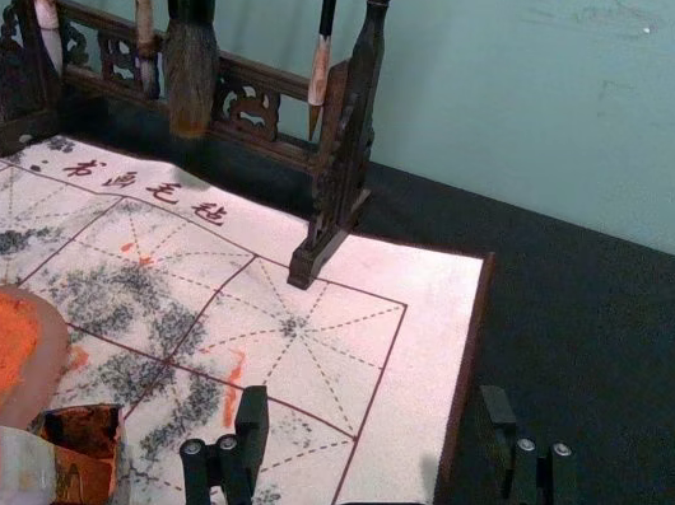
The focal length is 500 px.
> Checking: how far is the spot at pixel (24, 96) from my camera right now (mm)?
368
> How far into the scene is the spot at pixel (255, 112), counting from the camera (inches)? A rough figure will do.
12
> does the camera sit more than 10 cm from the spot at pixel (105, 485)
yes
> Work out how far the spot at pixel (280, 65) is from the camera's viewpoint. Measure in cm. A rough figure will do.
43
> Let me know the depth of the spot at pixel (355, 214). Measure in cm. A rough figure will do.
35
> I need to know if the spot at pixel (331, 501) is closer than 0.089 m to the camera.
no
